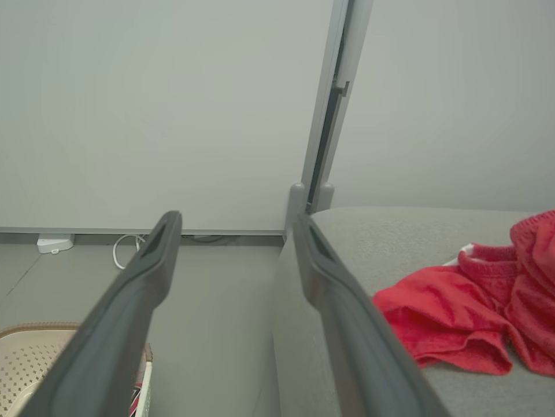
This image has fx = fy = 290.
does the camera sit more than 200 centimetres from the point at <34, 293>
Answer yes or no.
No.

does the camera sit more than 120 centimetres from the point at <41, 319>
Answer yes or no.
No.

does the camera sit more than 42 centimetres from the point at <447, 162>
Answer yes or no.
Yes.

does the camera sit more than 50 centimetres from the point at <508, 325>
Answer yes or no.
No.

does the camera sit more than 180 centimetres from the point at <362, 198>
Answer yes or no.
No.

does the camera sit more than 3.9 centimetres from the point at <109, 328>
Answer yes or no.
Yes.

